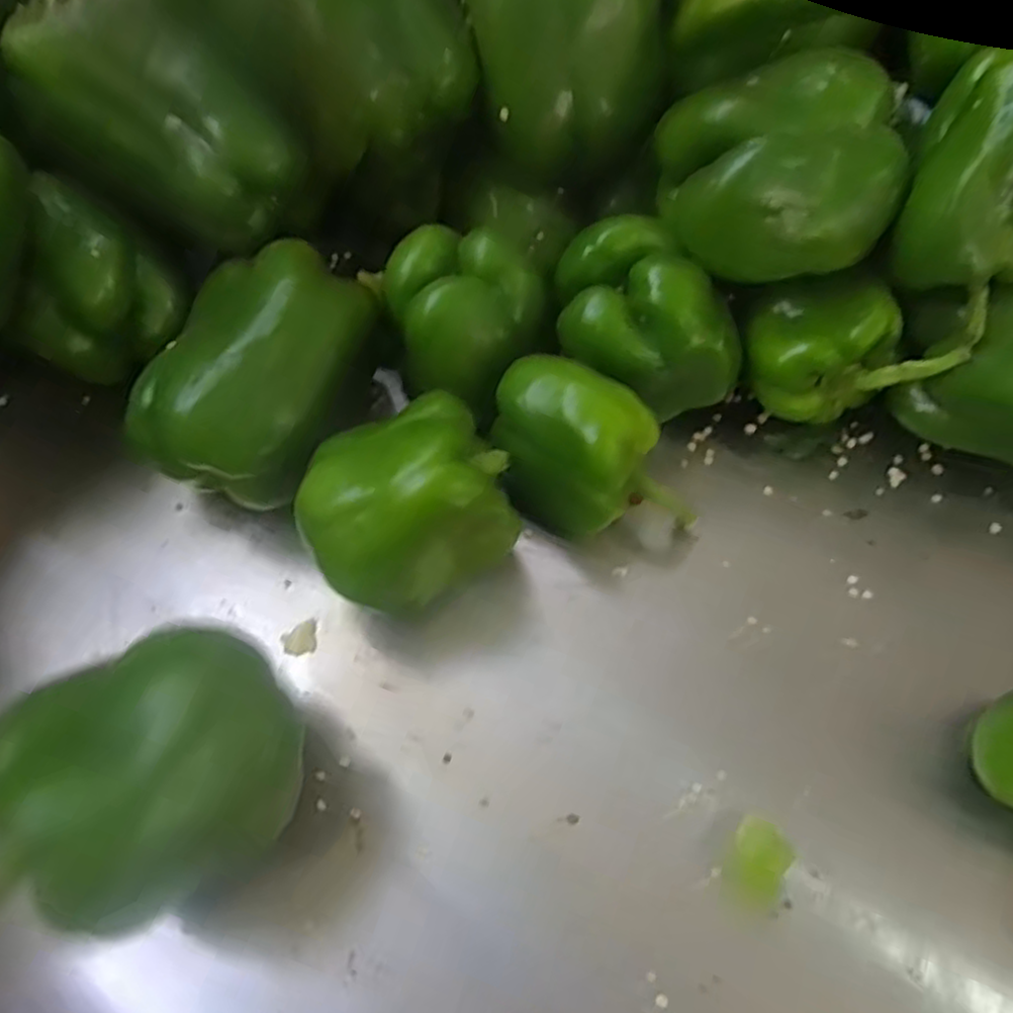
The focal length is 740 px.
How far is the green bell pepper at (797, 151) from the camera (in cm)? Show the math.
Edge pixels: (655, 159), (909, 159)
True span ≈ 11.3 cm
Span in the image = 909 − 655 = 254 px
Distance = focal length × true span / span in the image = 740 × 11.3 / 254 = 32.9 cm
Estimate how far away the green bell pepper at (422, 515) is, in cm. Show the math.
Edge pixels: (313, 555), (506, 453)
True span ≈ 9.6 cm
Span in the image = √((506 − 313)² + (555 − 453)²) = 218 px
Distance = focal length × true span / span in the image = 740 × 9.6 / 218 = 32.6 cm
